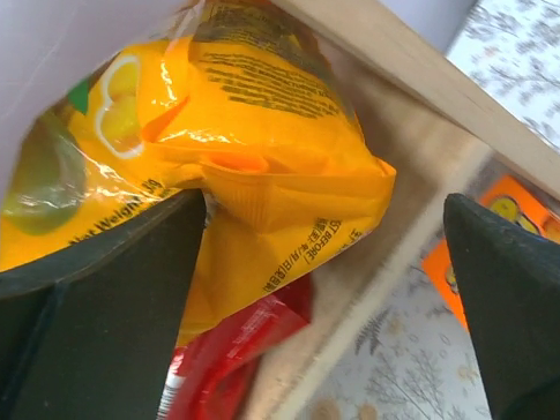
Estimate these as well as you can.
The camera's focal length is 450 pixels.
### If someone crossed the small orange packet at (x=506, y=197) over to the gripper's opposite side, would it move right or left as seen by the camera?
left

### Suppose the robot wants the small orange packet at (x=506, y=197) to leave its view as fast as possible. Should it rotate the camera left or right?
left

